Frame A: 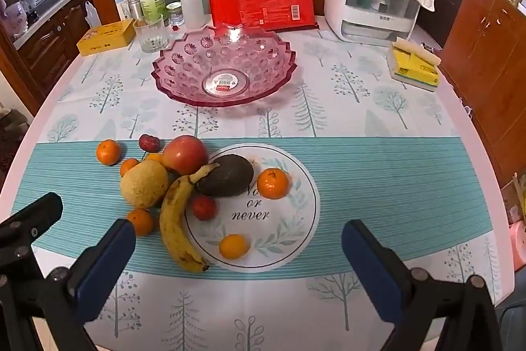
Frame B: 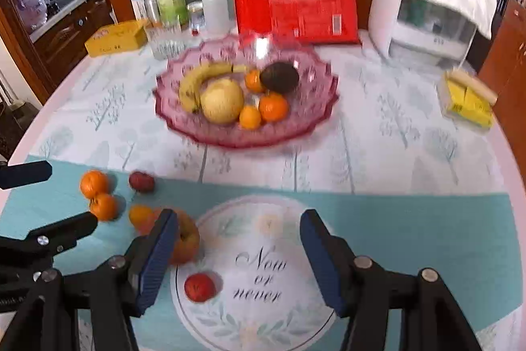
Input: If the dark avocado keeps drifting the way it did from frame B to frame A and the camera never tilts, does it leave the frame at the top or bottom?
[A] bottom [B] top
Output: [A] bottom
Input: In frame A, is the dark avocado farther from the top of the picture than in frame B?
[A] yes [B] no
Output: [A] yes
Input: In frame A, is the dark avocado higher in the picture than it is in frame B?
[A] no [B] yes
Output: [A] no
